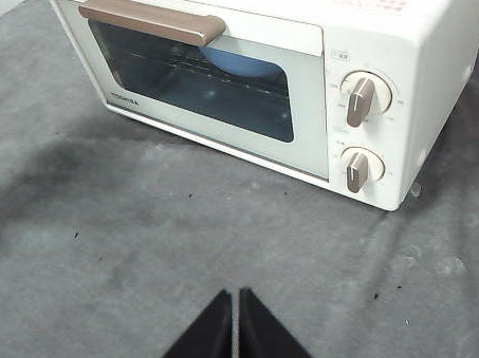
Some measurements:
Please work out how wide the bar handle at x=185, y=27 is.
24 millimetres

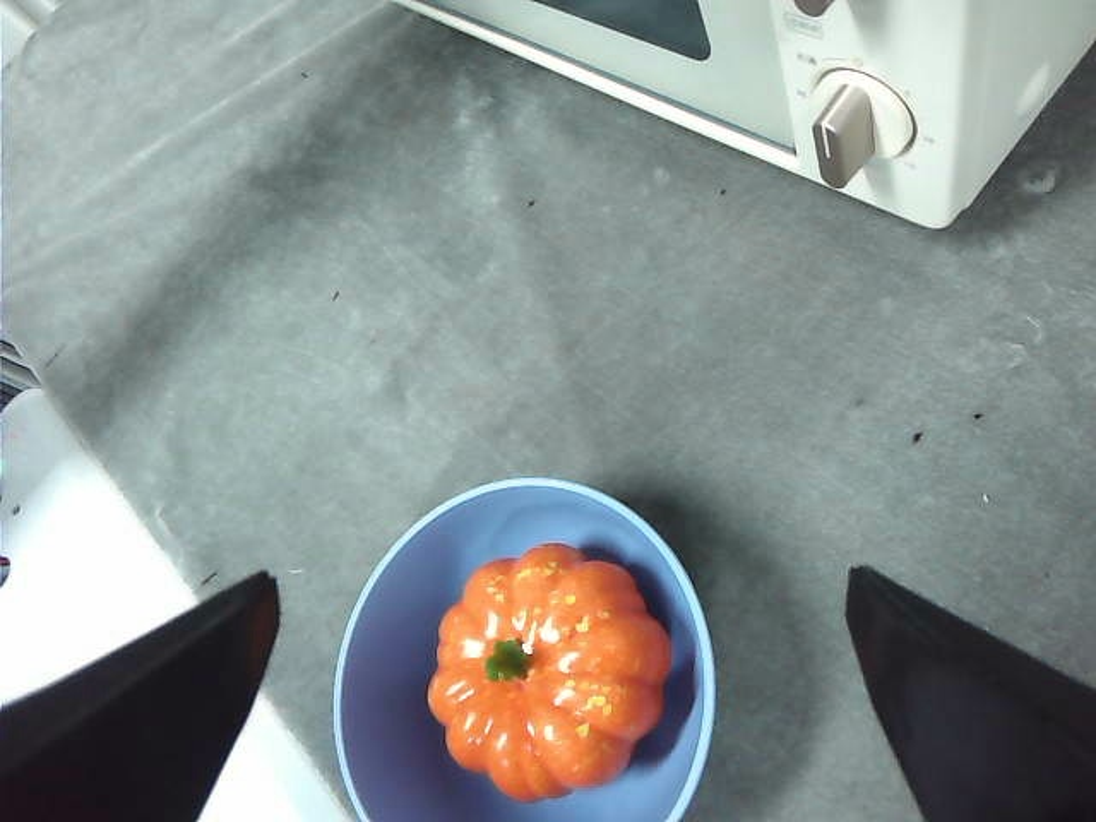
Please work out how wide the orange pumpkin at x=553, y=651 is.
78 millimetres

